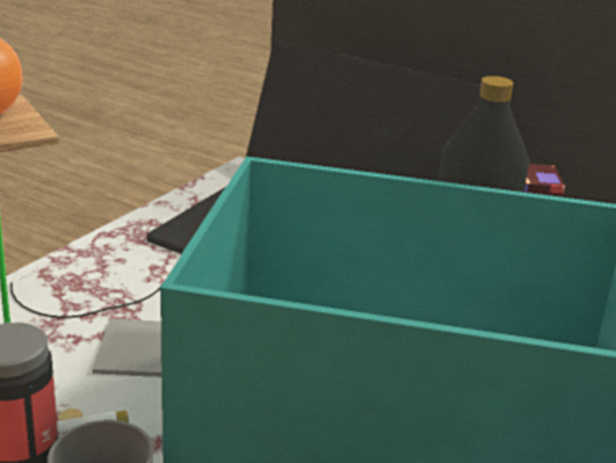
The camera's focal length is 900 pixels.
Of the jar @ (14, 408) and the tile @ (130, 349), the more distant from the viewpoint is the tile.
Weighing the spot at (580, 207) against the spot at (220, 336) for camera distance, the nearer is the spot at (220, 336).
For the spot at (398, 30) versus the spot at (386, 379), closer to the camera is the spot at (386, 379).
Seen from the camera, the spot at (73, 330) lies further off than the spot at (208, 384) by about 292 millimeters.
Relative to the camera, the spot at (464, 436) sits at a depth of 684 millimeters.
